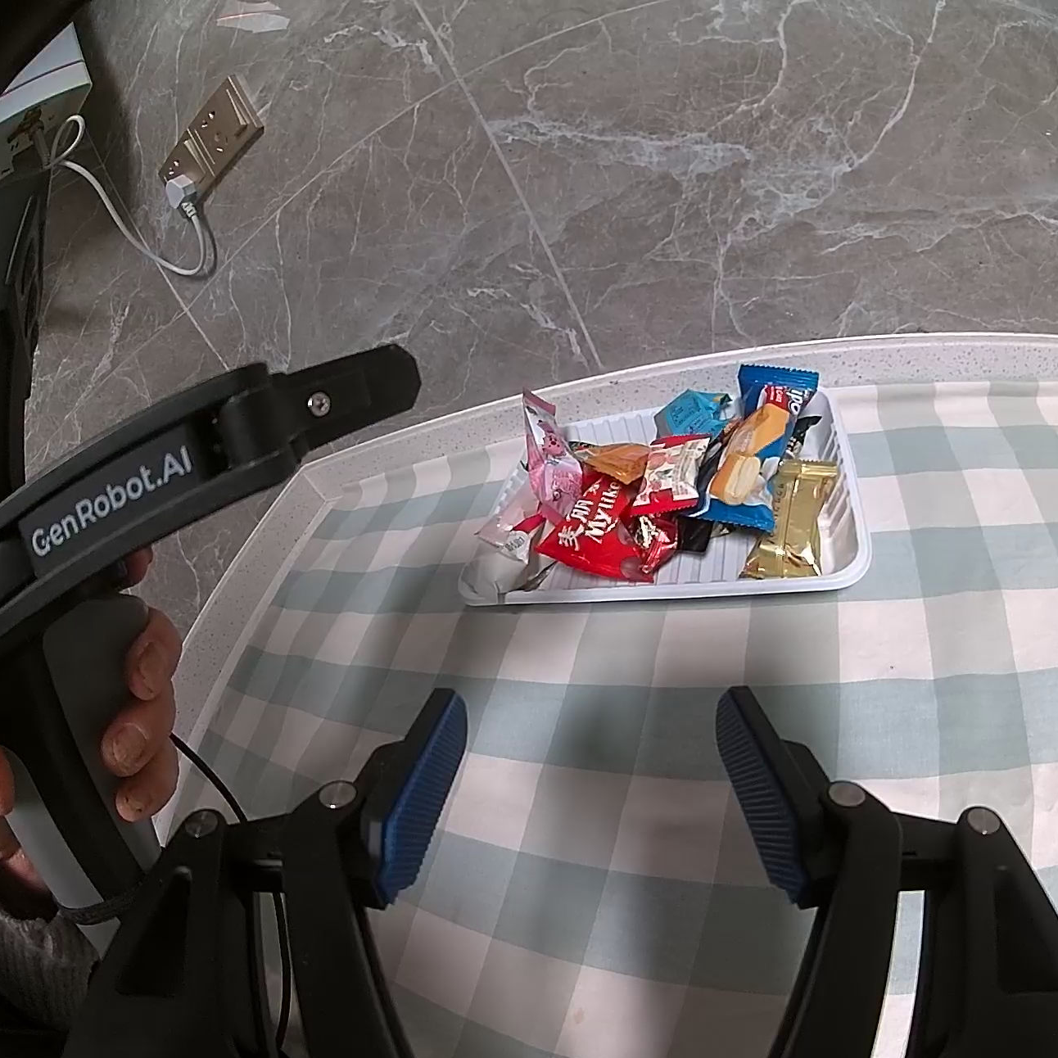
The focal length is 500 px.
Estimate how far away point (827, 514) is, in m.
0.293
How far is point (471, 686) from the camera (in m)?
0.322
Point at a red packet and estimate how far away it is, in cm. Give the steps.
Location: (590, 541)
Endpoints: (591, 571), (626, 487)
Apparent span = sqrt((626 - 591)**2 + (571 - 487)**2) = 91 px
Physical span ~ 5.8 cm
Depth = focal length * physical span / apparent span = 500 * 5.8 / 91 = 31.9 cm
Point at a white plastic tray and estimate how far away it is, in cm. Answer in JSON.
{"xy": [844, 537], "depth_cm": 27.1}
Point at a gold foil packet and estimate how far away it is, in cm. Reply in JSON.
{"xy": [785, 552], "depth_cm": 28.0}
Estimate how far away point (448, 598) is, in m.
0.390
